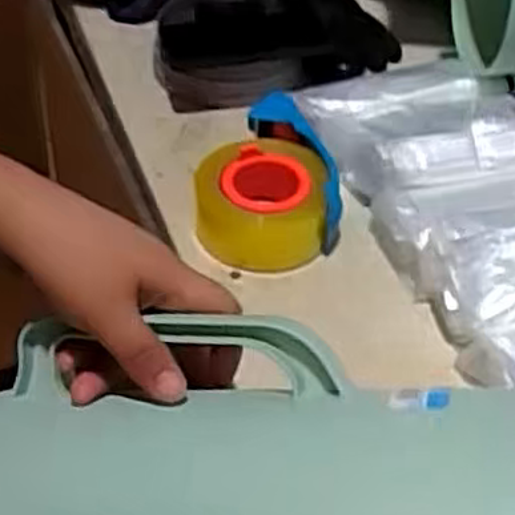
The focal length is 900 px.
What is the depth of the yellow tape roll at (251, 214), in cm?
74.2
